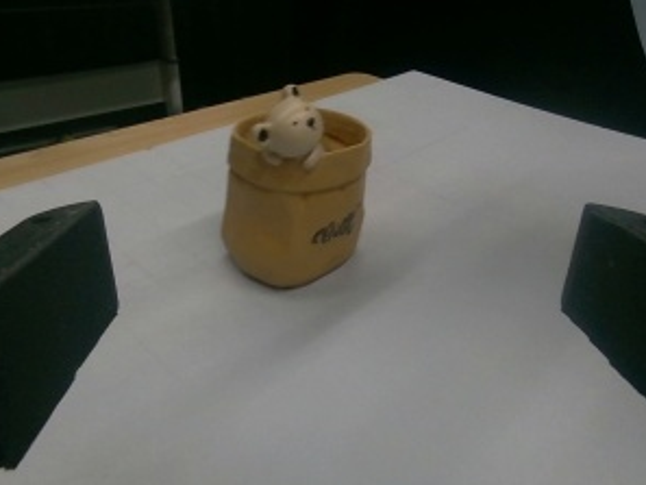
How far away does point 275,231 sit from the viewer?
242 millimetres

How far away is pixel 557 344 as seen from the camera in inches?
9.59

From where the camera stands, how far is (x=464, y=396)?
21.1 cm

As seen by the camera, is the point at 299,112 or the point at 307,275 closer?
the point at 299,112

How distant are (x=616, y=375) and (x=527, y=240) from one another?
0.116 m

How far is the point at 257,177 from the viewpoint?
0.757 ft

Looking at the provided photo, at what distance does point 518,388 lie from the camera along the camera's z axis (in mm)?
218

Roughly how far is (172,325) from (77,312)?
0.539 feet

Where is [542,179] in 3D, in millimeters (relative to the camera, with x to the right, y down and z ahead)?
(188, -54, 406)

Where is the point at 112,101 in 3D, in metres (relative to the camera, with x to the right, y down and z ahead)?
(-0.737, -0.494, 1.641)

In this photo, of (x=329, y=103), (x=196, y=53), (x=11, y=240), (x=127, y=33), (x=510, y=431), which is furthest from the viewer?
(x=196, y=53)

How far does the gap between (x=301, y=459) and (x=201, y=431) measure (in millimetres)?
42

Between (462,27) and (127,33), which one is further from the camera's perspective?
(127,33)

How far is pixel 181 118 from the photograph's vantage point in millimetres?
502

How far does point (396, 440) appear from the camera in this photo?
191mm

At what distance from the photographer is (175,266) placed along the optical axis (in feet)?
0.893

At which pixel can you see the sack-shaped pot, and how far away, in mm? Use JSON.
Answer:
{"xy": [294, 207], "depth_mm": 234}

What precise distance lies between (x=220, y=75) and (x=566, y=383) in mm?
2317
